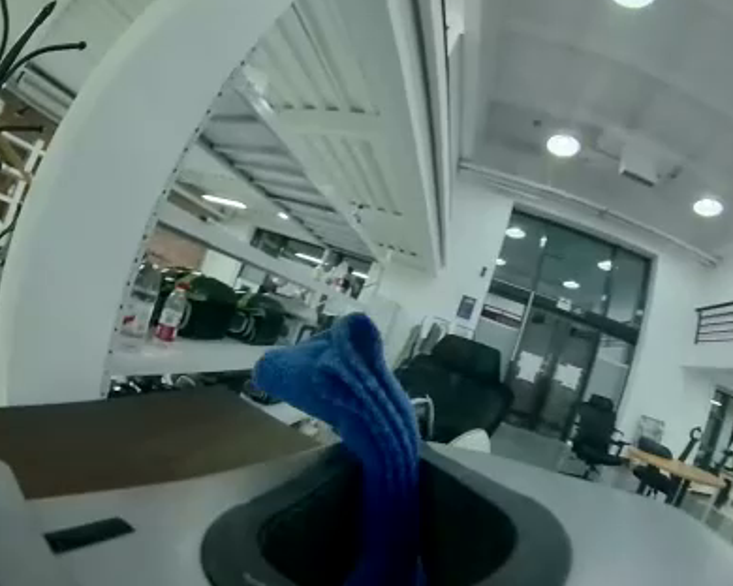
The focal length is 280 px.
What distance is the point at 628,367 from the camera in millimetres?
4105

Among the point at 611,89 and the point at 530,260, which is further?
the point at 530,260

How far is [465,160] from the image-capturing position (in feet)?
17.918

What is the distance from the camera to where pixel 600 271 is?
4693 millimetres

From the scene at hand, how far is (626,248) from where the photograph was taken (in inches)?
176.69

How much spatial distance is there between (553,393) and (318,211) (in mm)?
5408

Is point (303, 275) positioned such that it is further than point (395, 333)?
No

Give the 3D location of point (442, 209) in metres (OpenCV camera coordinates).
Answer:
(0.941, -1.054, 3.373)

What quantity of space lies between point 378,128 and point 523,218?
471.5 centimetres

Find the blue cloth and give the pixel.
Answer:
(371, 459)

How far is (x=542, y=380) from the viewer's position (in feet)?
15.403

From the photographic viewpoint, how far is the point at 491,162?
209.87 inches

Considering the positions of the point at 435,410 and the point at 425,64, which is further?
the point at 425,64

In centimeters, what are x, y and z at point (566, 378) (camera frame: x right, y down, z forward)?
(384.3, 165.4, 453.9)

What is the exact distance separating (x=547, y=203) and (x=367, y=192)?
3.940m

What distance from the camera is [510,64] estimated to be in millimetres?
3594

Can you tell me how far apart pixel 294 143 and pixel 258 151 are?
0.234 metres

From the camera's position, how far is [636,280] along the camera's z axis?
4.362 metres
